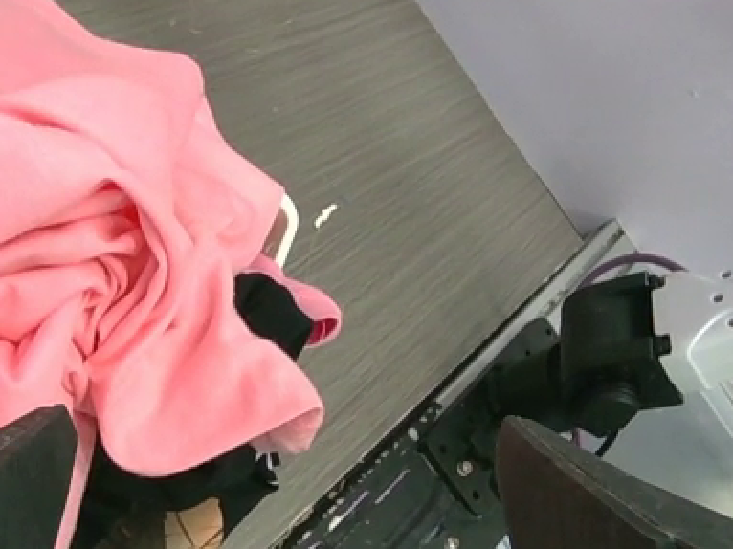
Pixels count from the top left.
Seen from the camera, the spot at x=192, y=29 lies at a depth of 56.2 centimetres.
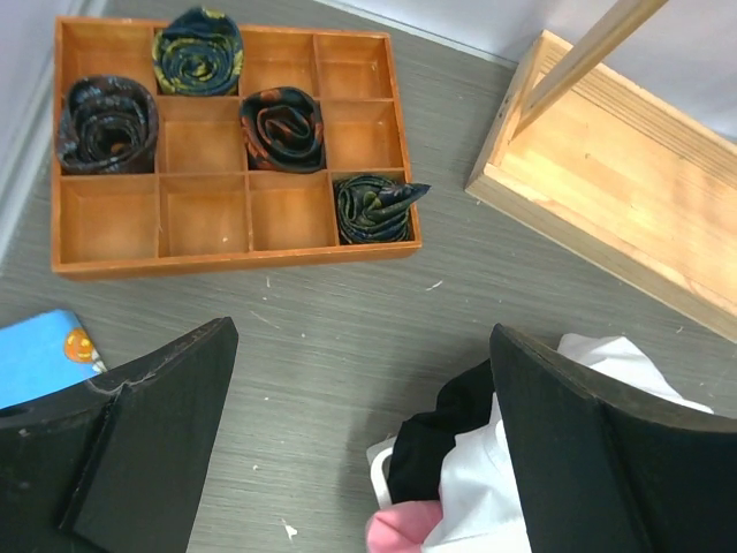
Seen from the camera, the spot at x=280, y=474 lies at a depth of 44.0 centimetres.
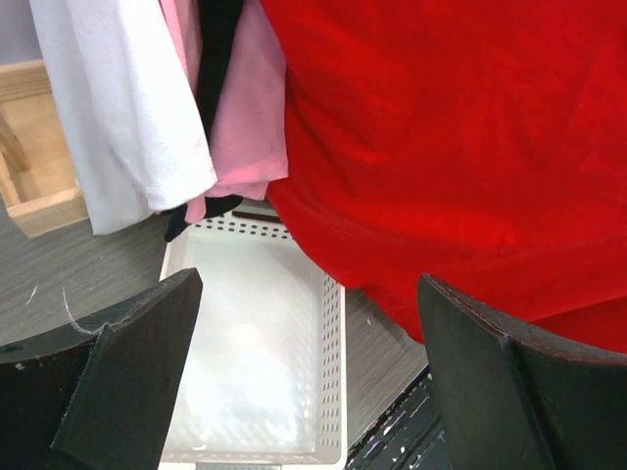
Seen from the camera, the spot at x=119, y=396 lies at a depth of 8.7 centimetres.
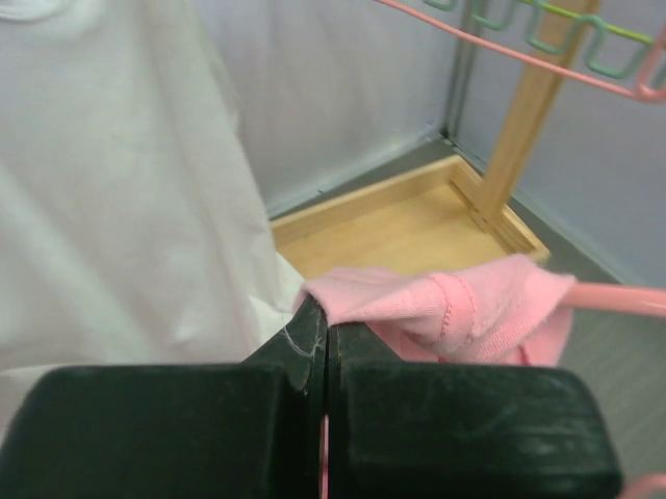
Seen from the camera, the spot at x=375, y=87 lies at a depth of 68.1 centimetres.
